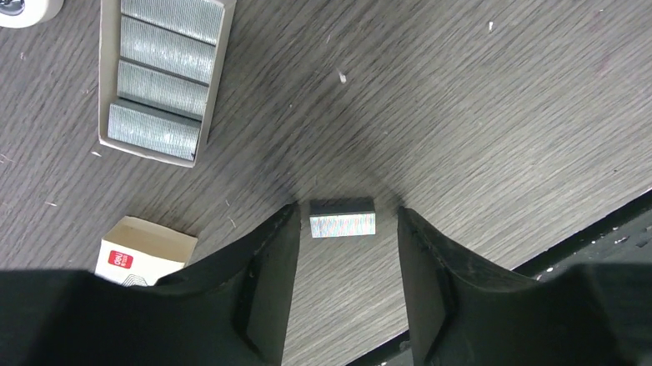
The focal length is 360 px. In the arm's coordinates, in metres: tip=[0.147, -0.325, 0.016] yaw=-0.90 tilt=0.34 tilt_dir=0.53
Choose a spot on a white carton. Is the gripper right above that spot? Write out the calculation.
White carton: pixel (111, 1)
Spot straight below the gripper: (345, 211)
Offset right in the picture ≈ -0.065 m
Offset up in the picture ≈ 0.081 m
Picture right, in the arm's axes = (cos(yaw), sin(yaw)) = (cos(-0.90), sin(-0.90)) = (0.622, -0.783)
Picture up, in the arm's axes = (-sin(yaw), cos(yaw)) = (0.783, 0.622)
Move = offset right × picture right + offset up × picture up = -0.065 × (0.622, -0.783) + 0.081 × (0.783, 0.622) = (0.023, 0.101) m
Goal = tip + move = (0.147, -0.325) + (0.023, 0.101) = (0.170, -0.224) m
Distance to move = √(0.023² + 0.101²) = 0.104 m
Lined up (within 0.02 m)? 0.104 ≥ 0.02, so no
